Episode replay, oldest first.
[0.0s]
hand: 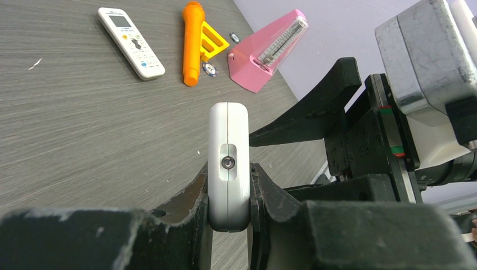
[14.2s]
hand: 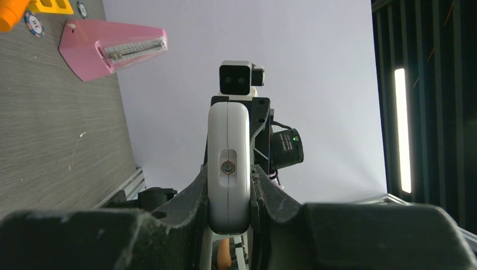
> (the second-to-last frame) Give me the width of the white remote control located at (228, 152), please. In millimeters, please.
16
